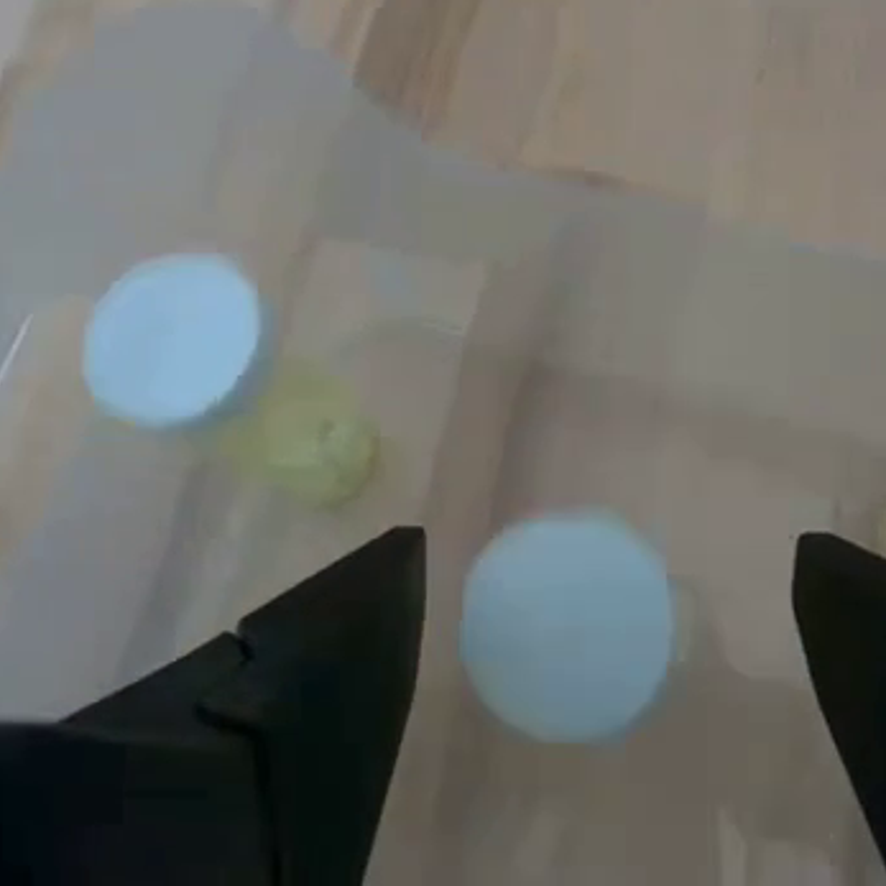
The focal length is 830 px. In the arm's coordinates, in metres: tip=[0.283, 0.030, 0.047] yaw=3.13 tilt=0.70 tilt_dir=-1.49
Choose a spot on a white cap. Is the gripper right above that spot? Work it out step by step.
White cap: at (182, 328)
Going straight down, the gripper lands at: (626, 581)
Error right in the picture ≈ -0.057 m
Error up in the picture ≈ 0.032 m
Picture right, in the arm's axes = (cos(yaw), sin(yaw)) = (cos(3.13), sin(3.13)) = (-1.000, 0.012)
Picture up, in the arm's axes = (-sin(yaw), cos(yaw)) = (-0.012, -1.000)
Move = error right × picture right + error up × picture up = -0.057 × (-1.000, 0.012) + 0.032 × (-0.012, -1.000) = (0.057, -0.033) m
Goal = tip + move = (0.283, 0.030) + (0.057, -0.033) = (0.340, -0.003) m
Distance to move = √(0.057² + (-0.033)²) = 0.066 m
Lined up (within 0.02 m)? 0.066 ≥ 0.02, so no
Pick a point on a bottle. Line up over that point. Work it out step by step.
Bottle: at (190, 376)
Going straight down, the gripper lands at: (626, 581)
Error right in the picture ≈ -0.056 m
Error up in the picture ≈ 0.025 m
Picture right, in the arm's axes = (cos(yaw), sin(yaw)) = (cos(3.13), sin(3.13)) = (-1.000, 0.012)
Picture up, in the arm's axes = (-sin(yaw), cos(yaw)) = (-0.012, -1.000)
Move = error right × picture right + error up × picture up = -0.056 × (-1.000, 0.012) + 0.025 × (-0.012, -1.000) = (0.056, -0.026) m
Goal = tip + move = (0.283, 0.030) + (0.056, -0.026) = (0.339, 0.004) m
Distance to move = √(0.056² + (-0.026)²) = 0.062 m
Already lined up (within 0.02 m)? 0.062 ≥ 0.02, so no
